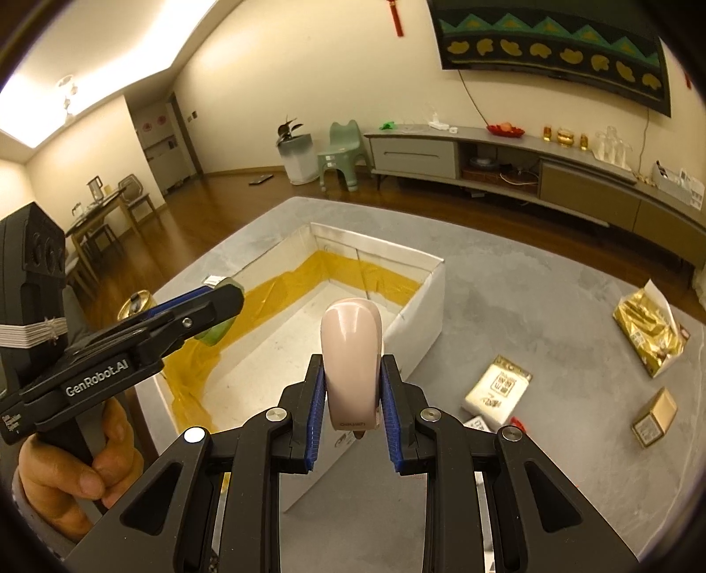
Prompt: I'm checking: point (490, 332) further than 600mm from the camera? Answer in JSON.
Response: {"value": false}

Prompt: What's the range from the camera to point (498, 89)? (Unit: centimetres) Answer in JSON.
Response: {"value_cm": 108.0}

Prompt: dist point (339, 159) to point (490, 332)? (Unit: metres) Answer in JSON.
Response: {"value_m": 1.855}

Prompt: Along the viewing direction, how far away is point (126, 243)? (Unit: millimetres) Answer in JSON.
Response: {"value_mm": 2984}

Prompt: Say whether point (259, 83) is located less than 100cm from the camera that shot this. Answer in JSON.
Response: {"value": false}

